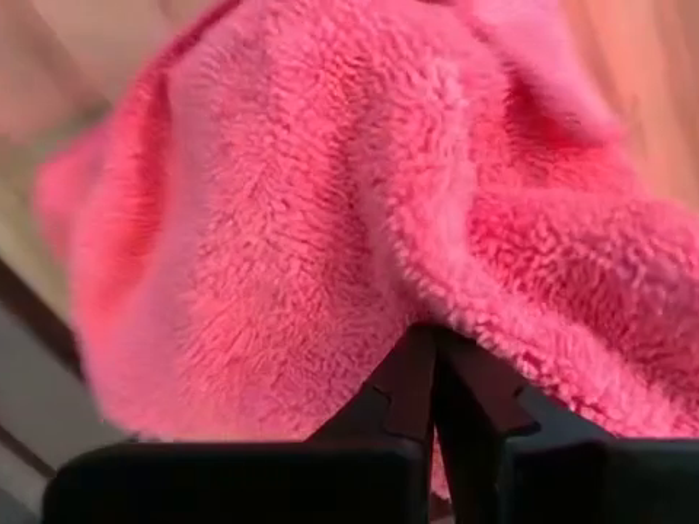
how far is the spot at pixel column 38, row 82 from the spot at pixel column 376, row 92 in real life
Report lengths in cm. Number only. 15.9
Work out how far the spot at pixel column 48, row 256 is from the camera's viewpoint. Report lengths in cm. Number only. 23.0
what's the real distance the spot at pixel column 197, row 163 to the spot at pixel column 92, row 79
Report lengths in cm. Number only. 9.6
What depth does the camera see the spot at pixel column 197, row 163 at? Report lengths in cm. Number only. 12.8
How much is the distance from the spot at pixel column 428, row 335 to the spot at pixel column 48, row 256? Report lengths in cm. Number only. 20.6
